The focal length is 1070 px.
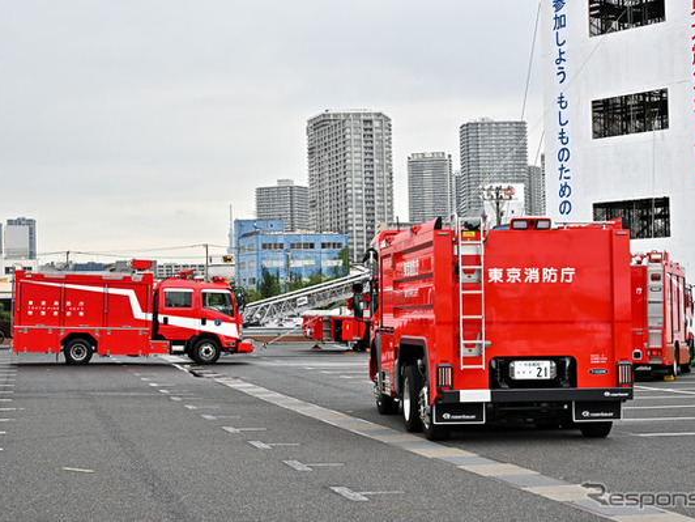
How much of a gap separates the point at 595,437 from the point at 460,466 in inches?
134

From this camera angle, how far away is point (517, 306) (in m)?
13.7

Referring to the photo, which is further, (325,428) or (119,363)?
(119,363)

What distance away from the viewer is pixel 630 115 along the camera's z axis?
148 ft

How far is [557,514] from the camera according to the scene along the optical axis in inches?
339

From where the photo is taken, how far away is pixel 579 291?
13.8m

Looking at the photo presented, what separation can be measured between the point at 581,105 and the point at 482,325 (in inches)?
1316

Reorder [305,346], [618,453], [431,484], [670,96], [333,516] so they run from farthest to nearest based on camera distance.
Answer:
1. [305,346]
2. [670,96]
3. [618,453]
4. [431,484]
5. [333,516]

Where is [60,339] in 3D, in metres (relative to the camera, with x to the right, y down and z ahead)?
(-9.32, 2.55, 34.70)

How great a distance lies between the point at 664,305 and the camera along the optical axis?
2680 cm

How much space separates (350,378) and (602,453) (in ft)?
54.5

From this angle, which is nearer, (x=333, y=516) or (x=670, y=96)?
(x=333, y=516)

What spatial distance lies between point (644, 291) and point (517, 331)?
13.6 metres

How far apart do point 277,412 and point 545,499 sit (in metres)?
9.78

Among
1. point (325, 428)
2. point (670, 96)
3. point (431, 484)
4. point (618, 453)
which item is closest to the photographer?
point (431, 484)

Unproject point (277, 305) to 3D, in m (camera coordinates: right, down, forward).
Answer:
(-4.48, 2.85, 68.43)

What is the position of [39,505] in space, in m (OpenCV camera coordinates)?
(-2.63, 2.09, 9.12)

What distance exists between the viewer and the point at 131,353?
3517 cm

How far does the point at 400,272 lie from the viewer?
15.6 m

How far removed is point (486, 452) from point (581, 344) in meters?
2.03

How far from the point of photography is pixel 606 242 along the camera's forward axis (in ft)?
45.7

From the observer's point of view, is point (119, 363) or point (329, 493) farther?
point (119, 363)

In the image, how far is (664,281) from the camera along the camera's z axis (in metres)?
26.5
